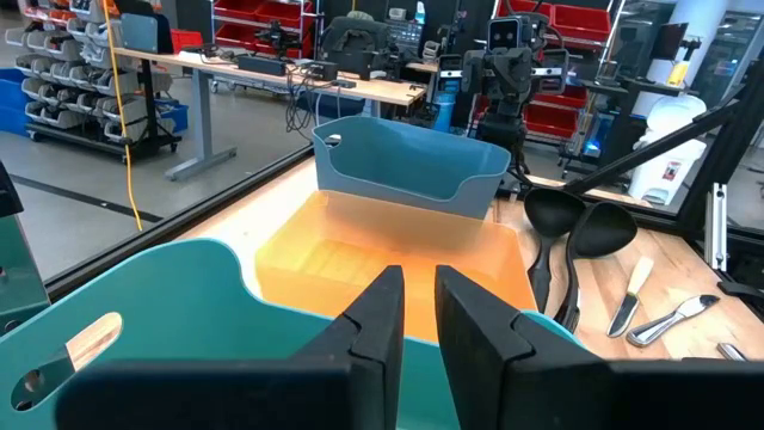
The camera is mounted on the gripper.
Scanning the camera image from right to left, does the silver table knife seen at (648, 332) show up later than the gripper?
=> no
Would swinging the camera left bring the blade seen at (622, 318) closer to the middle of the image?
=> no
